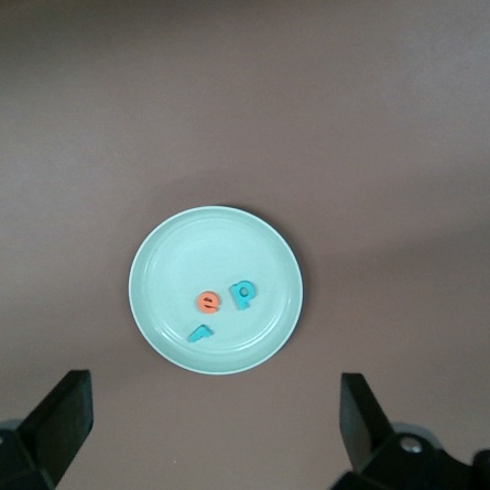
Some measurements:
gripper advance to level with the blue plate seen at column 217, row 250 = 34 cm
the blue plate seen at column 217, row 250 sideways distance from gripper = 2 cm left
